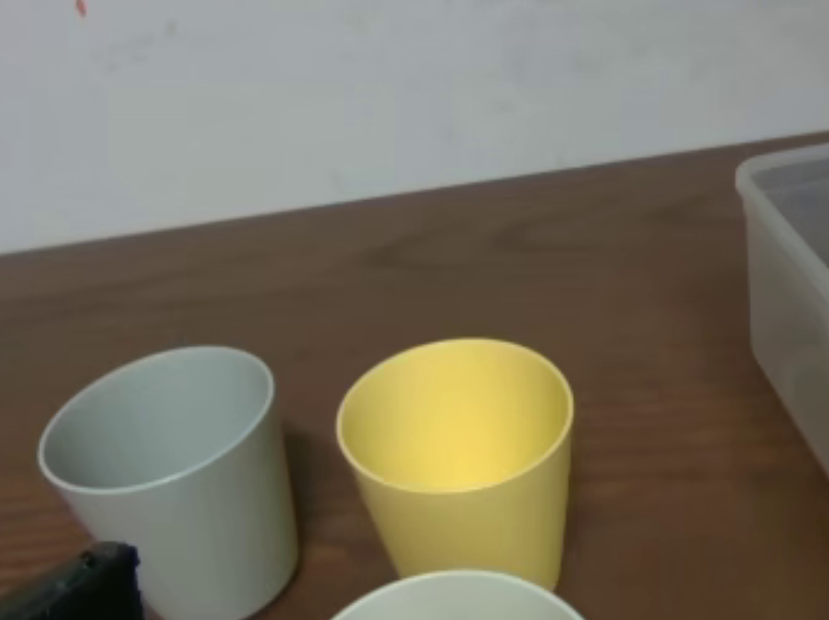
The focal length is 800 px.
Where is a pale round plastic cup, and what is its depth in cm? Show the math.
Pixel: (161, 453)
Endpoints: (116, 370), (282, 587)
Size in pixels = √((282 − 116)² + (587 − 370)²) = 273 px
Real size ≈ 10.1 cm
Depth = focal length × real size ÷ size in pixels = 800 × 10.1 ÷ 273 = 29.6 cm
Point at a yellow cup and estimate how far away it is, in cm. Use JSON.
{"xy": [456, 417], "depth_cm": 30.0}
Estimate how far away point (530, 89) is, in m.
0.564
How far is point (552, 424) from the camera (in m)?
0.269
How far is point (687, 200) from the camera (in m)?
0.548
